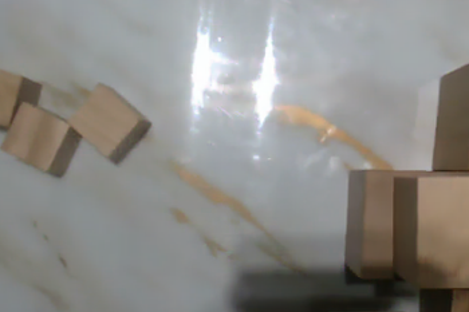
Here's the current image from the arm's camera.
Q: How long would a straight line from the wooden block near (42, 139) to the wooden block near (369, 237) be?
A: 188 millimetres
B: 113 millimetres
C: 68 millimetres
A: A
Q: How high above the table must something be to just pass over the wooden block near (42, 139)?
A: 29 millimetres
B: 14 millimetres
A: A
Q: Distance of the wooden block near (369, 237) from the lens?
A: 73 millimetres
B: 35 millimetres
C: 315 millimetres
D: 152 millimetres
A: C
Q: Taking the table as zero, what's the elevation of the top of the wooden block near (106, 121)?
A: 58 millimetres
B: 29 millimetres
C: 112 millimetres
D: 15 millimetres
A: B
